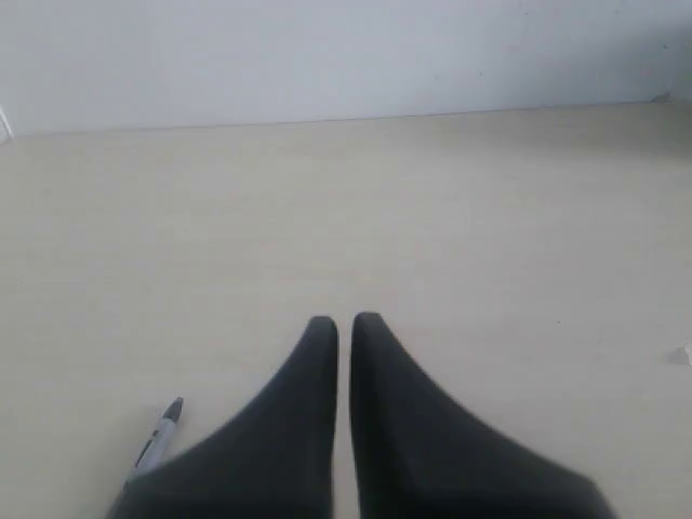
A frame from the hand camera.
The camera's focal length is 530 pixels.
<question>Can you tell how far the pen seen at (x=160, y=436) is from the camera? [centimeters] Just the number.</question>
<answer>31.4</answer>
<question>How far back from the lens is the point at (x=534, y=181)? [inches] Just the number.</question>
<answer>20.1</answer>
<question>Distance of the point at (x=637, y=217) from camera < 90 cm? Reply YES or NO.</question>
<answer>YES</answer>
